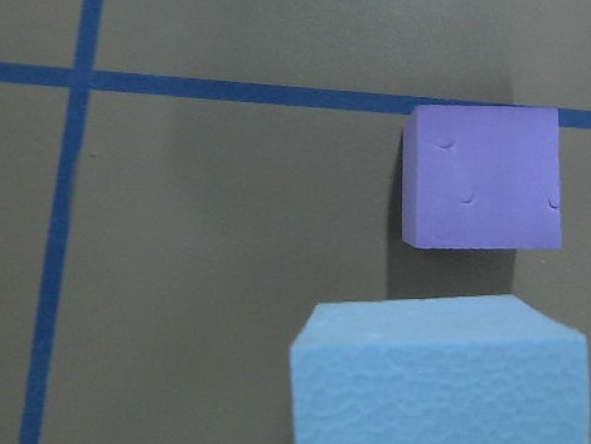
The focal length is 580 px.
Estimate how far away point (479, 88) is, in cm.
30.8
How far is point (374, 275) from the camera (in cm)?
29.5
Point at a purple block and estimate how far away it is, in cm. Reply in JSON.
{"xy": [480, 164], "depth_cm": 24.4}
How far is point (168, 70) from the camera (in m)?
0.299
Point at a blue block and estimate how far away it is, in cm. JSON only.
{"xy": [445, 382], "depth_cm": 13.0}
